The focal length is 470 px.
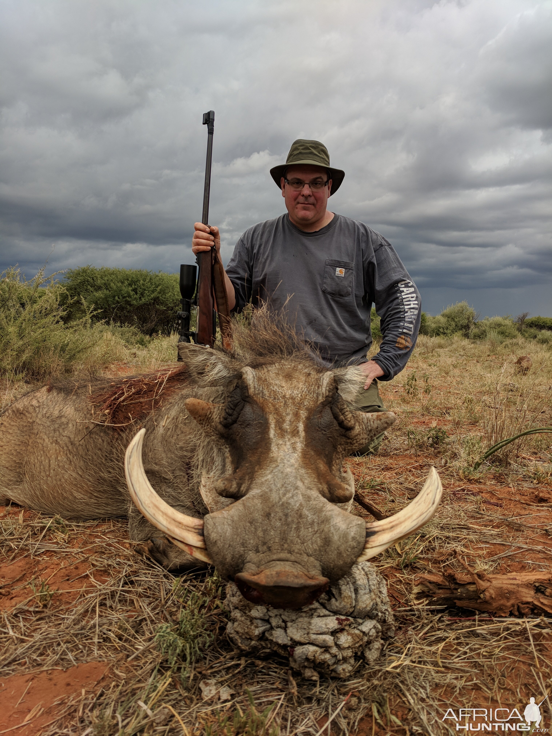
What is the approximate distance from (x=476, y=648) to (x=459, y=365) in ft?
31.7

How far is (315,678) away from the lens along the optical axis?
1.52 meters

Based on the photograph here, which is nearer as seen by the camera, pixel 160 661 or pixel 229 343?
pixel 160 661

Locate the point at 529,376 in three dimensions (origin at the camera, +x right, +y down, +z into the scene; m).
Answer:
(4.61, 0.15, 8.56)

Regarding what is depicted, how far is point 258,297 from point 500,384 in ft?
9.86

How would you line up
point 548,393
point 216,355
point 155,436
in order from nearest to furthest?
point 216,355 → point 155,436 → point 548,393

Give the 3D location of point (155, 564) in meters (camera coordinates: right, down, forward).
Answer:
(-0.61, 0.99, 2.38)

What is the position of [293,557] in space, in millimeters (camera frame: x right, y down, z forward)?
(51, 544, 1355)

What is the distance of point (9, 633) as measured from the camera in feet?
6.13

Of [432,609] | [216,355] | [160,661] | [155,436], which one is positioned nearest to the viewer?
[160,661]

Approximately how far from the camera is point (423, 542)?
8.39 feet

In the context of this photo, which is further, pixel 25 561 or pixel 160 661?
pixel 25 561

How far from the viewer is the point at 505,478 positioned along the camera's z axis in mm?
3666

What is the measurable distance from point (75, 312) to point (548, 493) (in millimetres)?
15502

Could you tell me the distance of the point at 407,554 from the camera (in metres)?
2.42

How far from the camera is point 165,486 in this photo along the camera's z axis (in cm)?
268

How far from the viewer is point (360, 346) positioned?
14.7 ft

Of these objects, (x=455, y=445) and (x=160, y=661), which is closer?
(x=160, y=661)

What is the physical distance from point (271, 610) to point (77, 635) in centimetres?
84

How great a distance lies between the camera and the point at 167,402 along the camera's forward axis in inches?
115

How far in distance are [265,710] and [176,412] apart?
5.46 feet

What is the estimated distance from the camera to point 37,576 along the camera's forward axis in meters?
2.33

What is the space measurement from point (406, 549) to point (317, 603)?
1.03m
